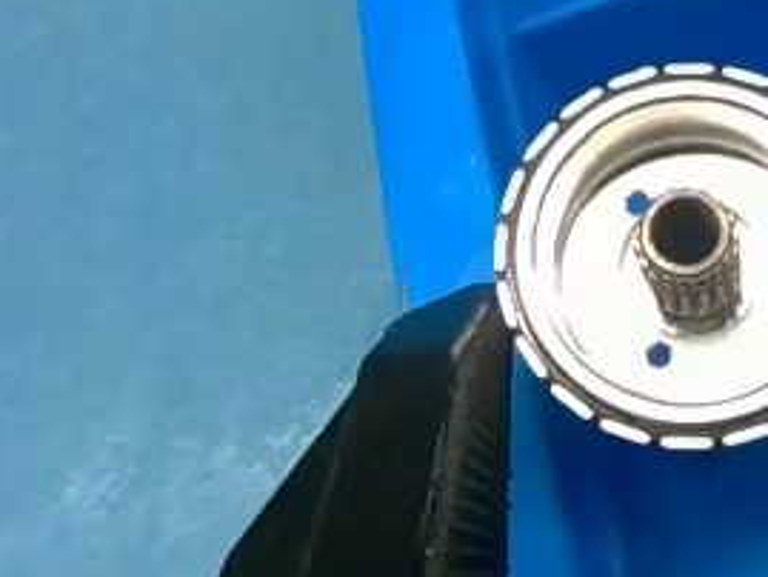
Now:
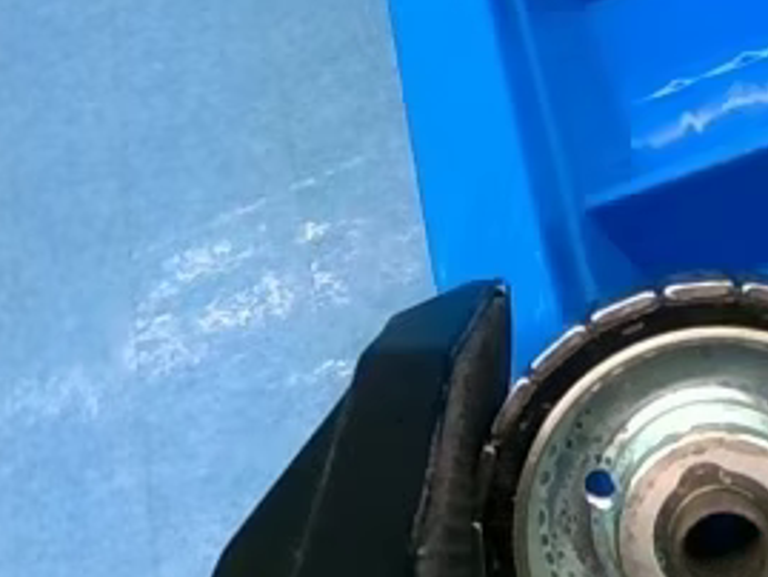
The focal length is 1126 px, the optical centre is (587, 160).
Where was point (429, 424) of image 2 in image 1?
on the gripper
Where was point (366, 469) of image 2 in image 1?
on the gripper
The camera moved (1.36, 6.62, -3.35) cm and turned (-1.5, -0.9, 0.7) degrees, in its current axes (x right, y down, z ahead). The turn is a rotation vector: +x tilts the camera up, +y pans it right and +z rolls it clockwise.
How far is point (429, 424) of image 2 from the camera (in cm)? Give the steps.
Same point in image 1: it moves with the camera, so can't triangulate
Estimated depth ≈ 7.8 cm
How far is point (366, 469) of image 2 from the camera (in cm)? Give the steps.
Same point in image 1: it moves with the camera, so can't triangulate
Estimated depth ≈ 7.4 cm
